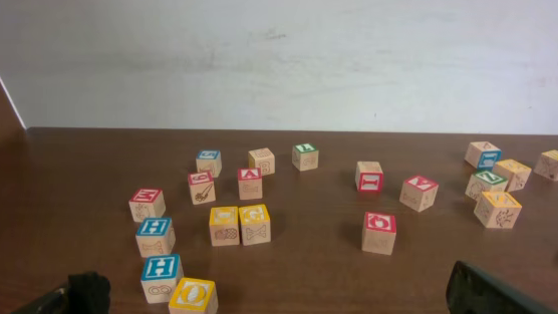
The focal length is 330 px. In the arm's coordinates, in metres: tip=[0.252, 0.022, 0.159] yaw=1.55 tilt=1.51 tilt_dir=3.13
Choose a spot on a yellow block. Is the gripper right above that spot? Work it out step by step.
Yellow block: pixel (193, 291)
Spot straight below the gripper: below the picture
Offset right in the picture ≈ -0.063 m
Offset up in the picture ≈ 0.118 m
Picture right, in the arm's axes = (cos(yaw), sin(yaw)) = (cos(1.55), sin(1.55)) = (0.021, 1.000)
Picture up, in the arm's axes = (-sin(yaw), cos(yaw)) = (-1.000, 0.021)
Move = offset right × picture right + offset up × picture up = -0.063 × (0.021, 1.000) + 0.118 × (-1.000, 0.021) = (-0.119, -0.061) m
Target = tip + move = (0.252, 0.022) + (-0.119, -0.061) = (0.133, -0.039) m
Length of the move = √((-0.119)² + (-0.061)²) = 0.134 m
Lined up (within 0.02 m)? 0.134 ≥ 0.02, so no
